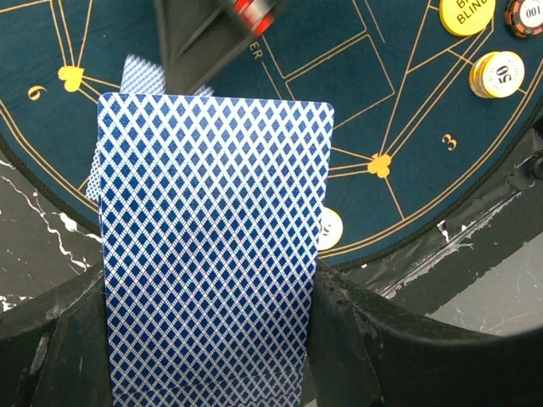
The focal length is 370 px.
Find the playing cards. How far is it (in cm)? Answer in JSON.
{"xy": [214, 212], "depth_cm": 10.2}
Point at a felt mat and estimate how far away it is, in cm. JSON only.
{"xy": [412, 102], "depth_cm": 34.5}
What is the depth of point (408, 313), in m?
0.082
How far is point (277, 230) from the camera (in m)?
0.107
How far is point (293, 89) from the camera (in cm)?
33.2
